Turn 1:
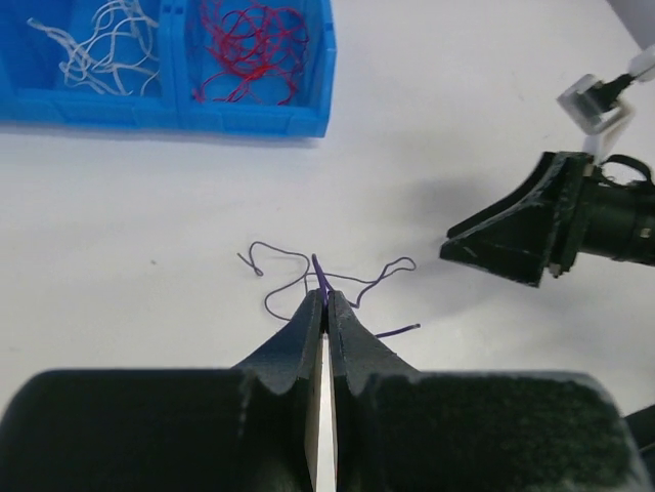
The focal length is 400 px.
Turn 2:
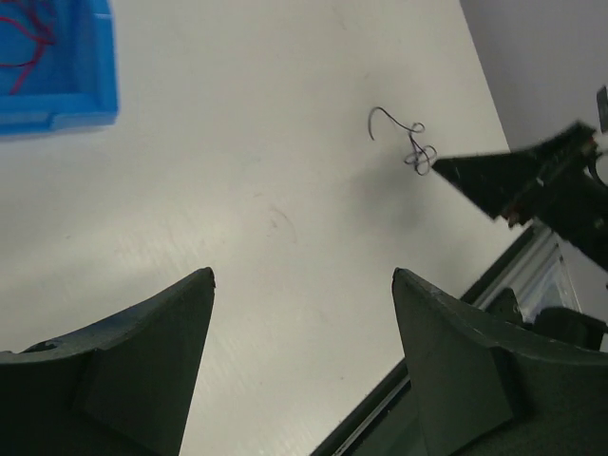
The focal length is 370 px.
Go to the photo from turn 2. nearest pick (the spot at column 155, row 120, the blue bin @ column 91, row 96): the blue bin @ column 91, row 96
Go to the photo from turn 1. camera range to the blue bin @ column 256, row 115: 40 cm
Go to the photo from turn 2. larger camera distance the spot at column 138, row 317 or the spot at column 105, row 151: the spot at column 105, row 151
